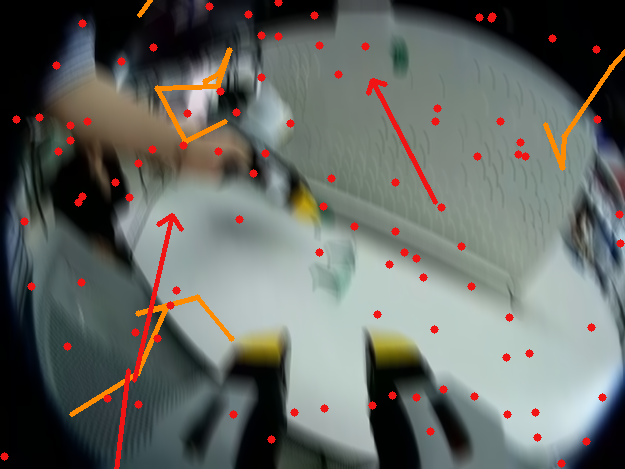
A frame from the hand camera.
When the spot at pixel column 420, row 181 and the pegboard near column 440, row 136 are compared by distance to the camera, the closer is the pegboard near column 440, row 136.
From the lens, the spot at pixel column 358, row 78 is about 10.7 inches away.
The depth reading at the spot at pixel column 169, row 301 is 7.9 inches.
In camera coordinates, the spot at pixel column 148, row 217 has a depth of 12.5 inches.
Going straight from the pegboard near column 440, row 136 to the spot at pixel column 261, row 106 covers 10.5 inches.
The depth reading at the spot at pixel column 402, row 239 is 14.2 inches.
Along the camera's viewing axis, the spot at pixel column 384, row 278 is 11.2 inches out.
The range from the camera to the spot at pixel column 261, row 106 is 8.2 inches.
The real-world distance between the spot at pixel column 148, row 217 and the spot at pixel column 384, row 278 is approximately 18.5 inches.
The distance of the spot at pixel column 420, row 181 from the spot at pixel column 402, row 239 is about 4.4 inches.
